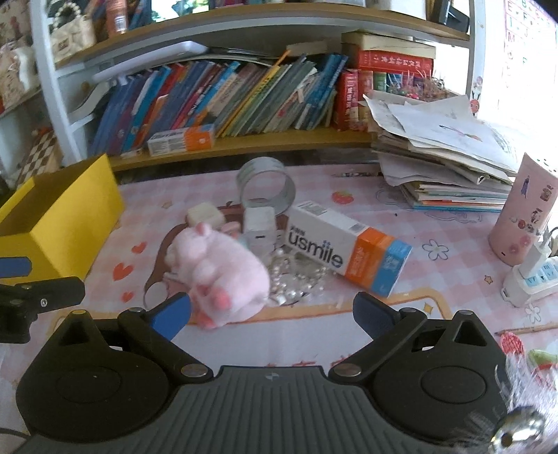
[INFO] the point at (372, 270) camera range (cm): 25.9
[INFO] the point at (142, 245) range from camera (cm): 36.4
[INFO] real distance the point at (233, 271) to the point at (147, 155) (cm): 45.1
